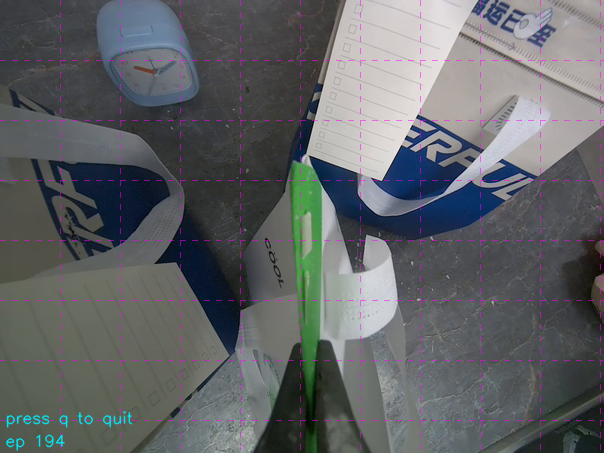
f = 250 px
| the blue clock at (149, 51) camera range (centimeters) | 28.2 |
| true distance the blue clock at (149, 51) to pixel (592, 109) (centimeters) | 39.6 |
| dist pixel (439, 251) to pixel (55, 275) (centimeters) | 41.4 |
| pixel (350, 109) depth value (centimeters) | 18.3 |
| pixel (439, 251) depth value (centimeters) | 37.9 |
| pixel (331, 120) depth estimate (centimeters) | 19.2 |
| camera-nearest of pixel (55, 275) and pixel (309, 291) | pixel (309, 291) |
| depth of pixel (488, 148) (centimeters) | 17.2 |
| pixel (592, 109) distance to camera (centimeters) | 15.3 |
